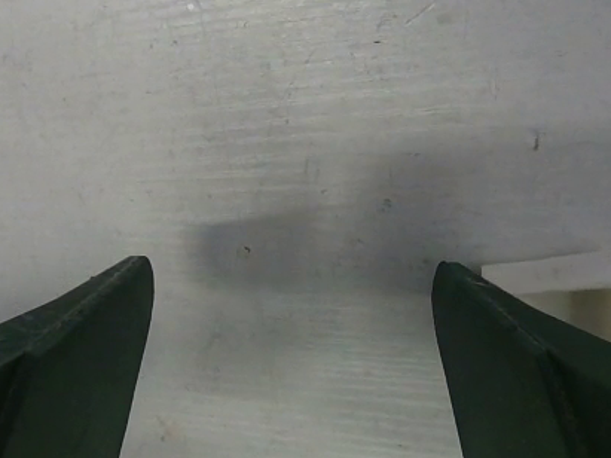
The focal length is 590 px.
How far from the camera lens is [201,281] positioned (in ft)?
0.565

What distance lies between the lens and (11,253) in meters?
0.188

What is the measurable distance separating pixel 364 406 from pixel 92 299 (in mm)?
94

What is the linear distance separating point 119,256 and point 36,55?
6.2 cm

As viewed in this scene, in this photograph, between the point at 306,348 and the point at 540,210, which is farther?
the point at 306,348

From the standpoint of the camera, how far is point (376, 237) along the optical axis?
0.152 metres

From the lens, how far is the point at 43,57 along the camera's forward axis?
157mm

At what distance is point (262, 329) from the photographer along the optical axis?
17.3 cm

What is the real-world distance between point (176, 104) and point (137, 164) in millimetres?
22

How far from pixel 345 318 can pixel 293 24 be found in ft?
0.261

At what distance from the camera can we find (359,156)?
145 mm

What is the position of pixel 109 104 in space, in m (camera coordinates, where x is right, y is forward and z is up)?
(-0.053, 0.157, 0.034)

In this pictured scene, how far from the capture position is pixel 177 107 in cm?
15.3

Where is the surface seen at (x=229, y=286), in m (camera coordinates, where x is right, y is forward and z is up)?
(-0.022, 0.170, -0.016)

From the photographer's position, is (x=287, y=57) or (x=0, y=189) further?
(x=0, y=189)

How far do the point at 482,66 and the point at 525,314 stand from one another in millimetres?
57

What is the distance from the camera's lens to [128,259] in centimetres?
14.5

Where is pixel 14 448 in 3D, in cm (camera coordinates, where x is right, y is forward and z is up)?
(-3.9, 7.9, -2.9)

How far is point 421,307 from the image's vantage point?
15.7 centimetres

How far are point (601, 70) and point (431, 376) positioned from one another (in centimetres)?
9.0
